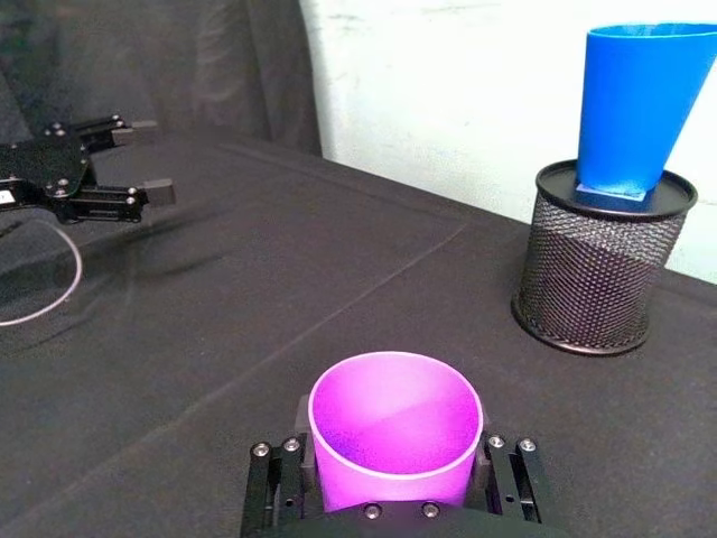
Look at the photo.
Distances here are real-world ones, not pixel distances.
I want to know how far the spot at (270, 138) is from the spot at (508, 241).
Straight line: 630 millimetres.
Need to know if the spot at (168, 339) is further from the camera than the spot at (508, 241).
Nope.
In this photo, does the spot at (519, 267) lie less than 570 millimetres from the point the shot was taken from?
Yep.
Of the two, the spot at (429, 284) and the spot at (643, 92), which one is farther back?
The spot at (429, 284) is further.
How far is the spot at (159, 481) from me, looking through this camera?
It's roughly 222 millimetres from the lens.
